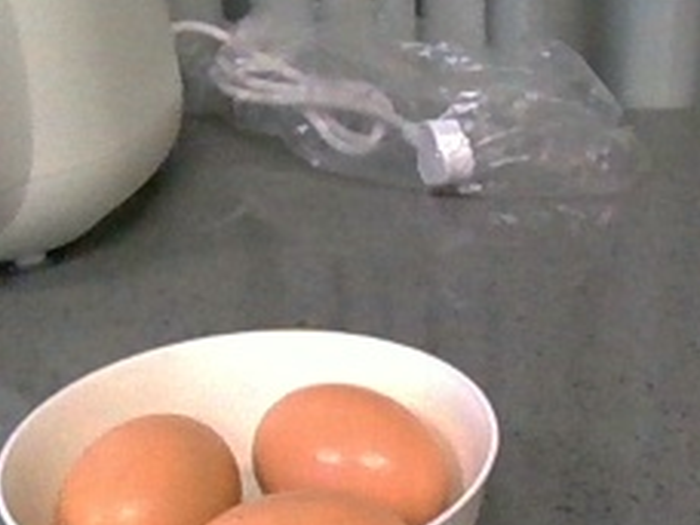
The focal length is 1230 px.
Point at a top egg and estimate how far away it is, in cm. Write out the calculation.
Position in the image: (336, 434)
Endpoints: (260, 426), (454, 473)
Apparent size = √((454 - 260)² + (473 - 426)²) = 200 px
Physical size ≈ 5.1 cm
Depth = focal length × physical size / apparent size = 1230 × 5.1 / 200 = 31.4 cm
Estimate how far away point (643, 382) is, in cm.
41.3
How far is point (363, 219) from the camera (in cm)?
55.3
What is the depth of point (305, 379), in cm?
33.2
